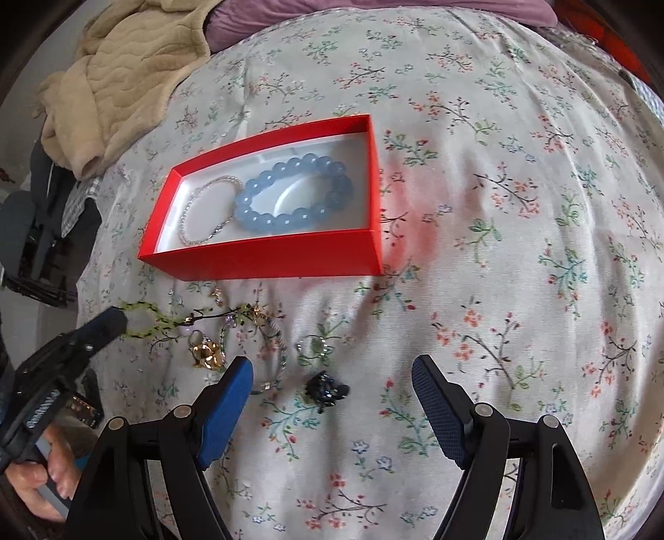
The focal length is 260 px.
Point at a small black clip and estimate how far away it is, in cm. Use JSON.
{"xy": [321, 387], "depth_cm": 14.7}
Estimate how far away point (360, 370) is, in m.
0.15
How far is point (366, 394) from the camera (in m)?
0.15
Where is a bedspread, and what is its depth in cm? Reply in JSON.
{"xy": [522, 216], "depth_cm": 13.8}
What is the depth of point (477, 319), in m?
0.13
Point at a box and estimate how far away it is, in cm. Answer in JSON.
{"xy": [342, 244], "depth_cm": 12.7}
